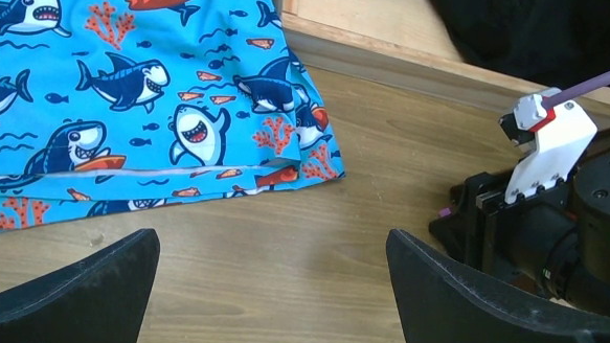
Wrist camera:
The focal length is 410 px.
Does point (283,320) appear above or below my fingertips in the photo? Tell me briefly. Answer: Point (283,320) appears below the fingertips in the photo.
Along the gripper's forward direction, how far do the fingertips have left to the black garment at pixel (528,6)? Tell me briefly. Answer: 340 millimetres along the approach axis.
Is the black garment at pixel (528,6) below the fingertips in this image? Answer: No.
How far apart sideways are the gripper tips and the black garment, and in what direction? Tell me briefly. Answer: My estimate is 261 millimetres to the right.
